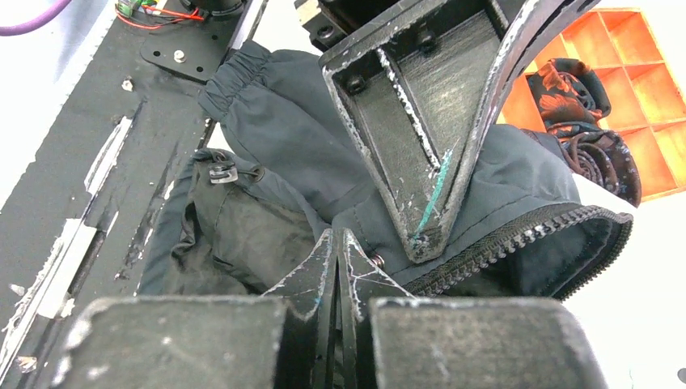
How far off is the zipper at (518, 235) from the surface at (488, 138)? 4.0 cm
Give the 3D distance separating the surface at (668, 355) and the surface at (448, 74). 37.8 cm
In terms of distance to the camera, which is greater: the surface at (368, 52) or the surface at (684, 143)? the surface at (684, 143)
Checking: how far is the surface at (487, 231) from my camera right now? 12.1 cm
